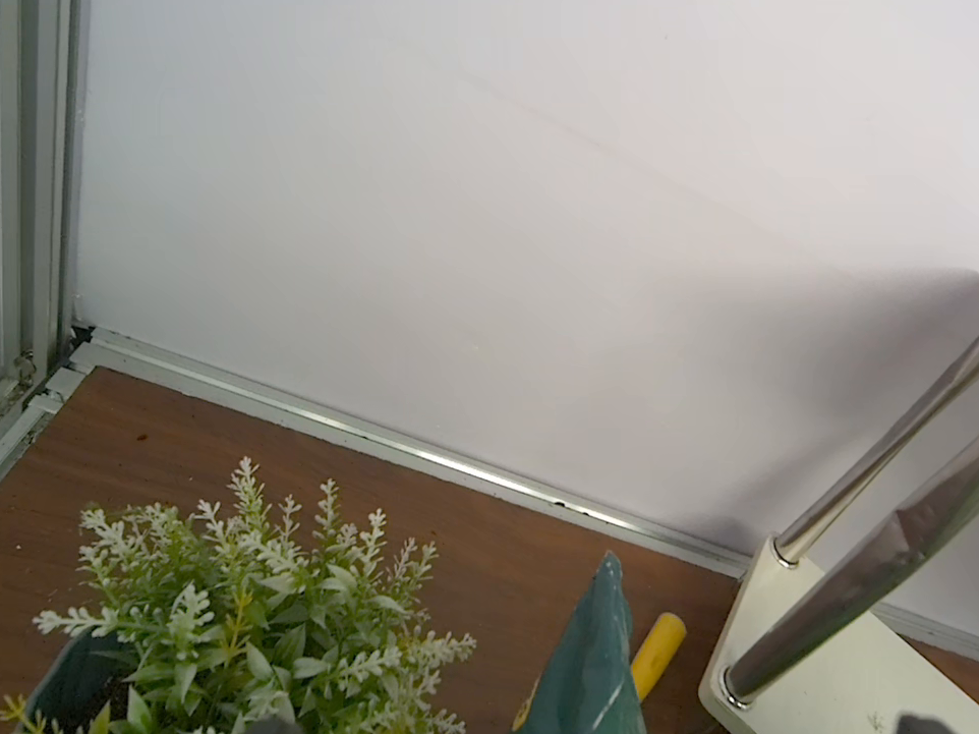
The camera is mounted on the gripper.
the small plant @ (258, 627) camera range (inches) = 9.5
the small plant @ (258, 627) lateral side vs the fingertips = left
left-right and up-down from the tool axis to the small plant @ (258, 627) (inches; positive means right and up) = (-4.6, -4.3)
